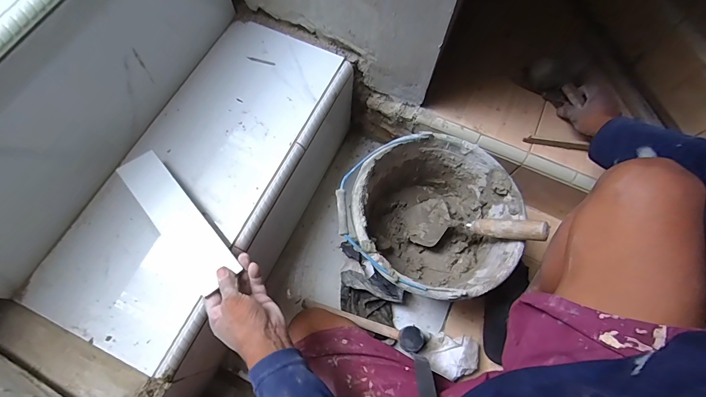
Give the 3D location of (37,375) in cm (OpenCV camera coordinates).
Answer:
(-42.4, 23.8, 46.6)

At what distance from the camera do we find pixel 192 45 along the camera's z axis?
0.706 m

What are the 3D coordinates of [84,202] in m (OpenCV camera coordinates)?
(-0.426, 0.006, 0.551)

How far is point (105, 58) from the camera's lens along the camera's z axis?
2.027ft

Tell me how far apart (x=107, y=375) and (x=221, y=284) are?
0.682 ft

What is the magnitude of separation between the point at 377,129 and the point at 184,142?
0.436 meters

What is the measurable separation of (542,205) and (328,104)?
543mm

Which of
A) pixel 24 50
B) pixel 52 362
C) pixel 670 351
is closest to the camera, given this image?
pixel 670 351

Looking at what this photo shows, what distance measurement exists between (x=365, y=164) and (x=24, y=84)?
0.565 meters

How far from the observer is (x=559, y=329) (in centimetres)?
43.0

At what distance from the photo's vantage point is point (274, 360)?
1.271 ft

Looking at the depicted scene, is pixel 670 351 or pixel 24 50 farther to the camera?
pixel 24 50

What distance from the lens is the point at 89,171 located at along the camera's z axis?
0.571m

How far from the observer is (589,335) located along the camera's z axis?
399 millimetres

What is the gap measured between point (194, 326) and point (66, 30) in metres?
0.536

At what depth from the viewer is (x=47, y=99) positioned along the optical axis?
569 mm

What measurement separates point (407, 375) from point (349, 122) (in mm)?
568

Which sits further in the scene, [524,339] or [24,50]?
[24,50]

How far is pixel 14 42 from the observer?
37.4 centimetres

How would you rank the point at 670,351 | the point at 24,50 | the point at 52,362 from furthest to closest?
the point at 24,50
the point at 52,362
the point at 670,351

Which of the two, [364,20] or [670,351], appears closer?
[670,351]

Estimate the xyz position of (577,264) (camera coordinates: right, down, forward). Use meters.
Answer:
(0.273, 0.081, 0.421)

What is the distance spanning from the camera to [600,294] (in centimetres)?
39.7
